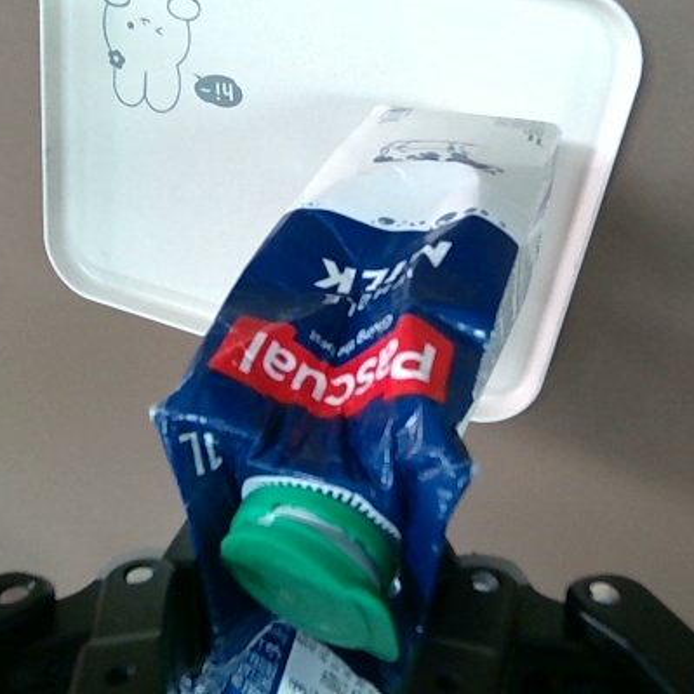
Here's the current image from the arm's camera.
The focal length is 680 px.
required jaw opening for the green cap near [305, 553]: 3 cm
